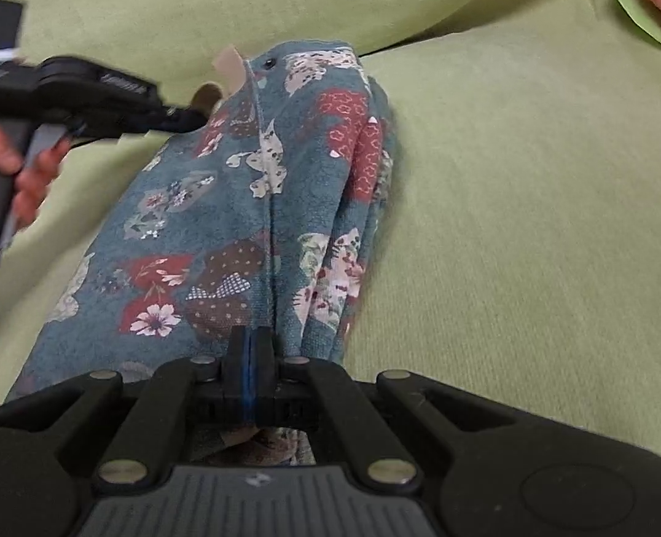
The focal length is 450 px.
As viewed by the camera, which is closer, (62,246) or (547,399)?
(547,399)

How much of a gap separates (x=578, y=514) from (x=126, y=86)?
323 millimetres

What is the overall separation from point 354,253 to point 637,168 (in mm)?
168

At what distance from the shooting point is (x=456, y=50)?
0.373 metres

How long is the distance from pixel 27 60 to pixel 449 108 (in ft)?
1.522

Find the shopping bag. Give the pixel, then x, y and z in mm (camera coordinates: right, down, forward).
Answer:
(206, 235), at (-48, -13, 176)

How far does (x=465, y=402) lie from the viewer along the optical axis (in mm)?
84

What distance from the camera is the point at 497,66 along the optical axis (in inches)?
13.08

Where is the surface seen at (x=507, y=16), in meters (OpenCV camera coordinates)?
(0.201, -0.260, 0.417)

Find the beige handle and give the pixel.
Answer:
(228, 69)

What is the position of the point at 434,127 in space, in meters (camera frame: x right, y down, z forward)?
(0.070, -0.090, 0.286)

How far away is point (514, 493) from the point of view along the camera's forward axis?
0.056 m

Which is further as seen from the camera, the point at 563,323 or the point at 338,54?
the point at 338,54

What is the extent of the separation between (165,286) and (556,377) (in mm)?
145

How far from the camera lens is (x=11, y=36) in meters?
0.226

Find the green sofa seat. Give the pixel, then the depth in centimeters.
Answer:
(543,215), 20.2 centimeters

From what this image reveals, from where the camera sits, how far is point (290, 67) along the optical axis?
9.80 inches

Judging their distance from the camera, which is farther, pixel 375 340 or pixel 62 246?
pixel 62 246

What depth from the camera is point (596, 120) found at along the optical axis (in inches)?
9.80

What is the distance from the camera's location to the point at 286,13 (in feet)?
1.297
